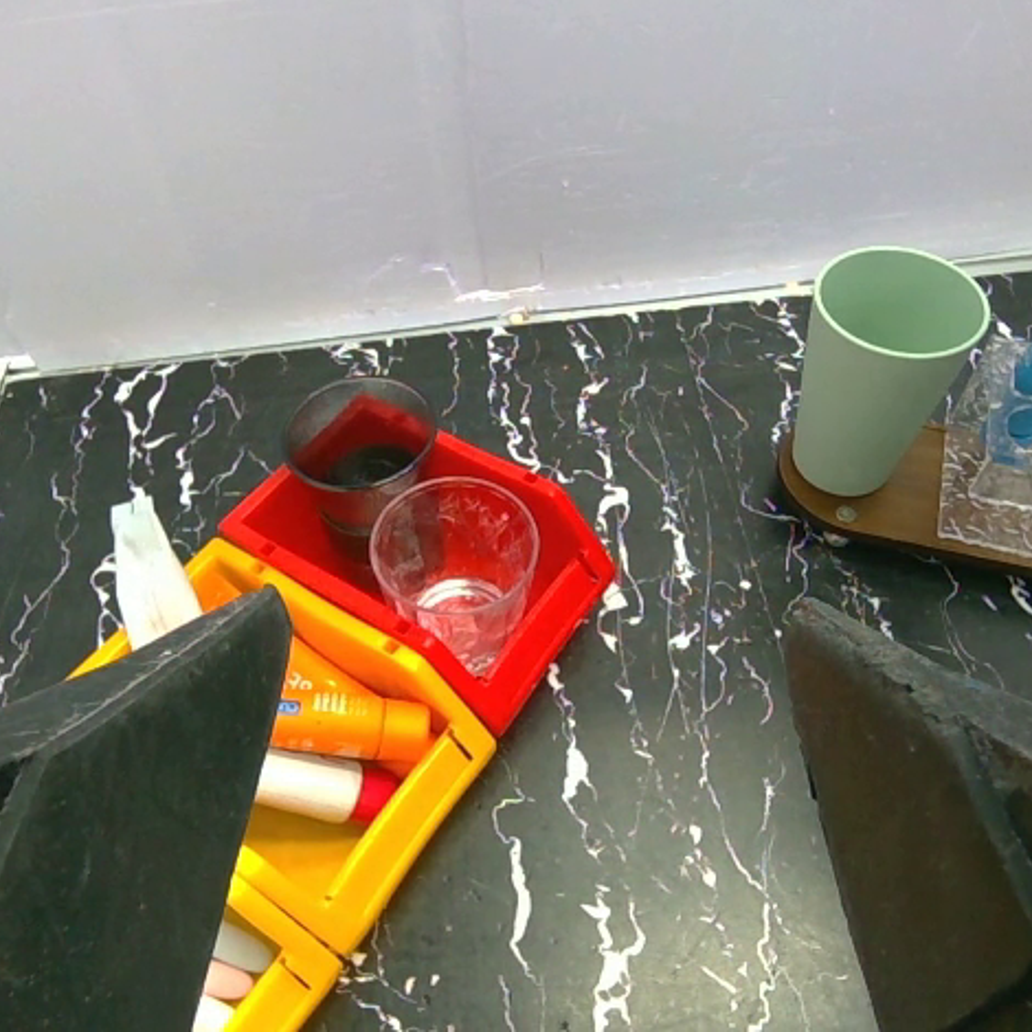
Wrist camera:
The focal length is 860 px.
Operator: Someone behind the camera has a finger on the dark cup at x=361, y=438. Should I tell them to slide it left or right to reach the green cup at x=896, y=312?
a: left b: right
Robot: b: right
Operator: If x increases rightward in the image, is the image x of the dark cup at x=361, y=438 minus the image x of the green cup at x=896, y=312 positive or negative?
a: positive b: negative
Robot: b: negative
